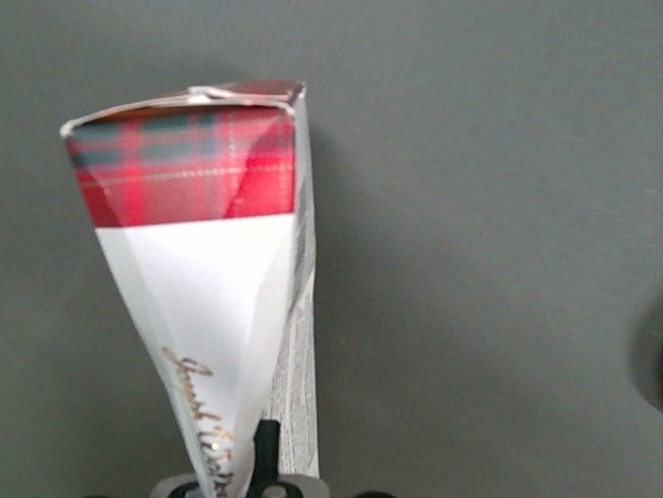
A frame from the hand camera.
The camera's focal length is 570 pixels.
In camera coordinates, the surface at (292, 127) has a depth of 9.9 centimeters.
The real-world distance between the surface at (270, 66) and the surface at (285, 267) is approximately 13.6 centimeters.
The surface at (365, 447) and the surface at (285, 267) differ in depth, and the closer of them is the surface at (285, 267).
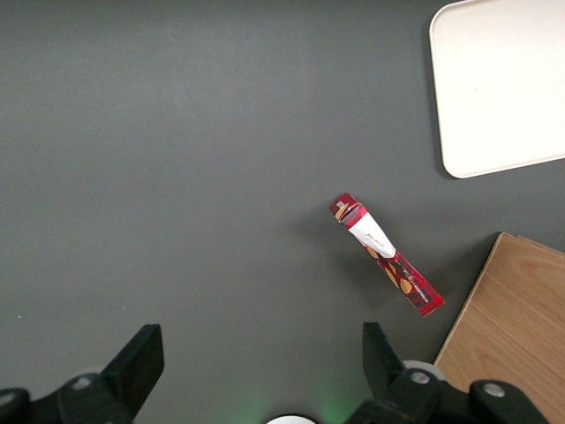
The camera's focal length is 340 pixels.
In camera coordinates, the surface at (356, 246) has a depth of 60.9 centimeters.
The real-world distance between the surface at (447, 187) and the surface at (43, 137) is approximately 68.3 centimeters.
The surface at (94, 382) and the surface at (207, 40) differ in depth, and the closer of them is the surface at (94, 382).
